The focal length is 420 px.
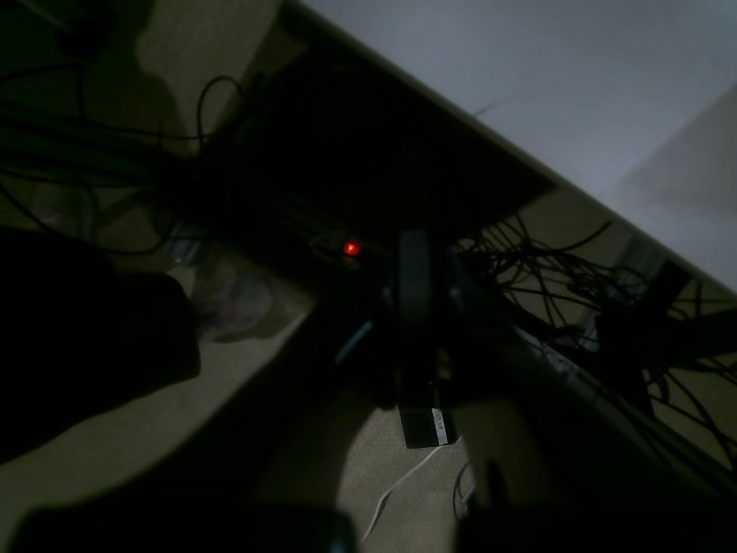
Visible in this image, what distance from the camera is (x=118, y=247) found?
927 millimetres

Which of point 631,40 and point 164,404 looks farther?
point 164,404

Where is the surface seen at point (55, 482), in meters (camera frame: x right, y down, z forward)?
(-0.740, 0.492, 1.058)

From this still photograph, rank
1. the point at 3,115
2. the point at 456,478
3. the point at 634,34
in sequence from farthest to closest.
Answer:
the point at 456,478 → the point at 3,115 → the point at 634,34

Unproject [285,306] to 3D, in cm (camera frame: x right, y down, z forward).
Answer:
(-17.7, 6.7, 93.1)

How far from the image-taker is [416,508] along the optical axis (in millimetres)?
941

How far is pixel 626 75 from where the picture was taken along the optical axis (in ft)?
0.440

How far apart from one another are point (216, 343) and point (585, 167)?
0.943 meters

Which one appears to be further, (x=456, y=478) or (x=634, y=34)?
(x=456, y=478)

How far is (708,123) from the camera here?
13.2 cm

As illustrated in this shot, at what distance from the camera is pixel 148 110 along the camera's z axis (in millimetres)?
934

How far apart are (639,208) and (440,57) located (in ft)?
0.283

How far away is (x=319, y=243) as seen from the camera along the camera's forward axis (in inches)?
34.26

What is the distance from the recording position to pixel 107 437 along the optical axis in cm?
103.0

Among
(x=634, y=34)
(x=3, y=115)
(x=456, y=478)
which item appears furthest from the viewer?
(x=456, y=478)

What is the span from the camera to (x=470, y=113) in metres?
0.141

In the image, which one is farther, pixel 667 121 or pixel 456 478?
pixel 456 478

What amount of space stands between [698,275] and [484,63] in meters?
0.107

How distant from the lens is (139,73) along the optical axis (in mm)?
932

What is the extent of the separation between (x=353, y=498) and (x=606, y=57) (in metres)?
1.018

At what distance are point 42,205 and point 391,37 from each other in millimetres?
1031

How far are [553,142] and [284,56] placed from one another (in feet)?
2.903

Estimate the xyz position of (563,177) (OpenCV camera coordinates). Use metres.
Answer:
(0.068, -0.034, 0.139)
